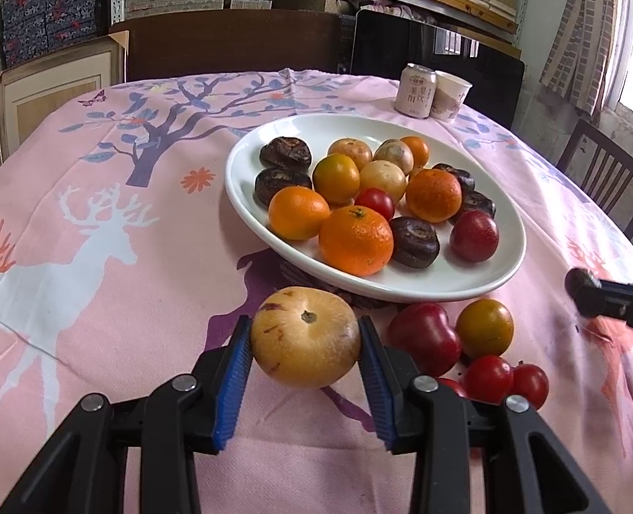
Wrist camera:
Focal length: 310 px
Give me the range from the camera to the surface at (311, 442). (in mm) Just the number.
129
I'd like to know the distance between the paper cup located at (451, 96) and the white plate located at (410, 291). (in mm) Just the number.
473
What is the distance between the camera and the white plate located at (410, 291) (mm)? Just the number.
157
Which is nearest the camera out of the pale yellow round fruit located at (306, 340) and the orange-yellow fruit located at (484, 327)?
pale yellow round fruit
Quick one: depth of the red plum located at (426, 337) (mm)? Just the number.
143
